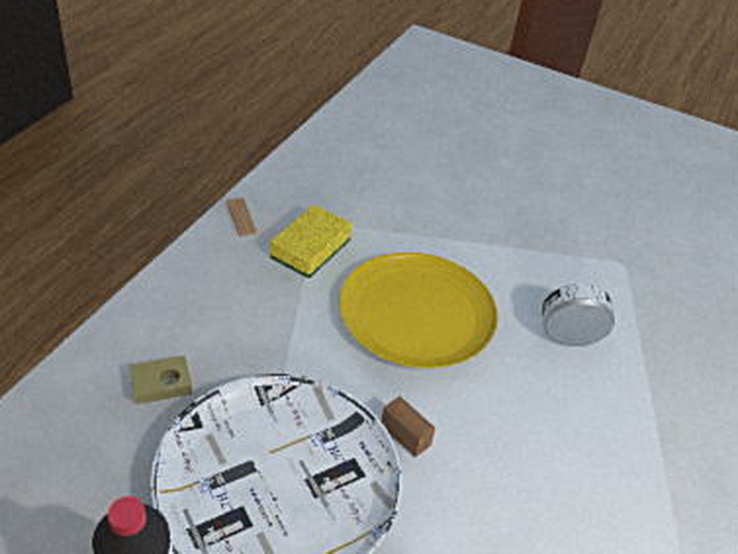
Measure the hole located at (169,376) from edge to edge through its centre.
2.3 cm.

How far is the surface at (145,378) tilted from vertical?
90°.

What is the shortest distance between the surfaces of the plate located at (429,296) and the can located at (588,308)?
5.5 cm.

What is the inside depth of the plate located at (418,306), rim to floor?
1.4 cm.

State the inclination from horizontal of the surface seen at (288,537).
0°.

